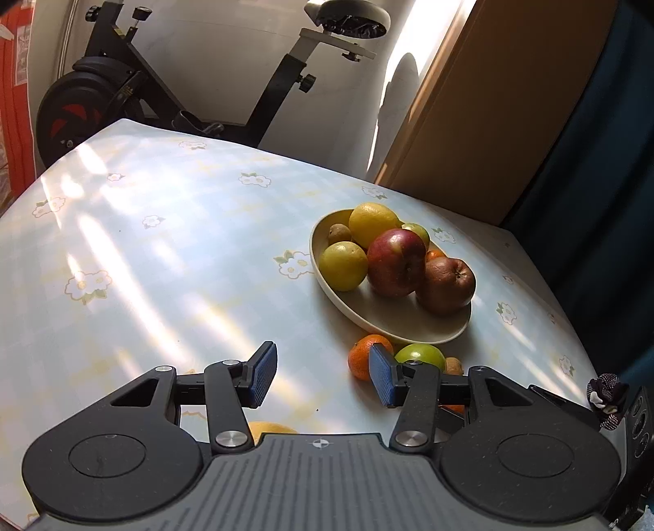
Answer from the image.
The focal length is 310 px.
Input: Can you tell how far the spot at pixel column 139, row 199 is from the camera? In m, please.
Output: From the look of it, the spot at pixel column 139, row 199 is 0.300 m from the camera.
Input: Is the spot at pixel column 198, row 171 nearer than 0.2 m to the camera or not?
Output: no
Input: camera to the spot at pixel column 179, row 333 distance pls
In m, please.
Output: The spot at pixel column 179, row 333 has a depth from the camera of 0.216 m.
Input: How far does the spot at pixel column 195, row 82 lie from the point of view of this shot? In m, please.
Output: From the viewpoint of this photo, the spot at pixel column 195, row 82 is 0.863 m away.
